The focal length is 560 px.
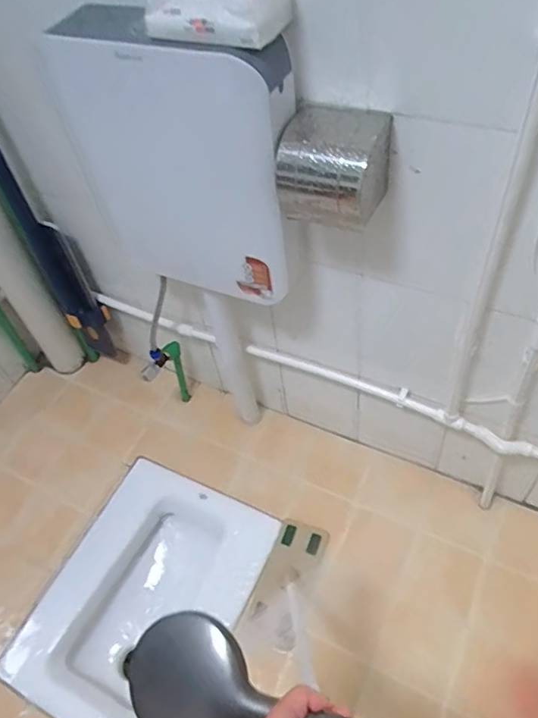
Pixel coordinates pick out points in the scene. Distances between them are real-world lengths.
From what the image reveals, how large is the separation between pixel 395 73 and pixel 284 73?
14.7 cm

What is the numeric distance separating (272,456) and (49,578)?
0.63 meters

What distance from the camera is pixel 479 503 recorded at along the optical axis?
50.73 inches

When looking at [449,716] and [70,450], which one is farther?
[70,450]

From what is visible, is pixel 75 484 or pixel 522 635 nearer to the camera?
pixel 522 635

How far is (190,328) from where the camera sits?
1.33 m

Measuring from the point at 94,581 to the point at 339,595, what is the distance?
603mm

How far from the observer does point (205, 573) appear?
4.524 ft

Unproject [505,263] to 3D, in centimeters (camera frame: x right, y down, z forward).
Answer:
(34.9, -14.1, 82.4)

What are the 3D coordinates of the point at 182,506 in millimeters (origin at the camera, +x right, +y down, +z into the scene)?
(-225, 382, 1443)

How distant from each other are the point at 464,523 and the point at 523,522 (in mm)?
130

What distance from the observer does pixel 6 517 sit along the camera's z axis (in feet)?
4.61

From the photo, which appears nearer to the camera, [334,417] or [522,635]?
[522,635]

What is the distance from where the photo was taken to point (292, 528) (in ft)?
4.38

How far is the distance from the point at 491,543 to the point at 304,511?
425 millimetres

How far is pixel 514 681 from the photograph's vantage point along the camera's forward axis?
115.0 centimetres

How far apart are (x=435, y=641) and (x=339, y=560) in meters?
0.25

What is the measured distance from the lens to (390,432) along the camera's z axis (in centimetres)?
135.4

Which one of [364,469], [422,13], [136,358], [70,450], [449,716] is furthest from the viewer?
[136,358]

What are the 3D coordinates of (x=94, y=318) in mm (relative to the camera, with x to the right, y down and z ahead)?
(-492, -113, 1561)

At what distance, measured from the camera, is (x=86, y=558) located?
1.40 metres

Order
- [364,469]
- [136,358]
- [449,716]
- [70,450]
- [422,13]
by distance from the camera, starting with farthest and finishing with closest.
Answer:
[136,358], [70,450], [364,469], [449,716], [422,13]

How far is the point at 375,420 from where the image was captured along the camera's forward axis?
135.9cm
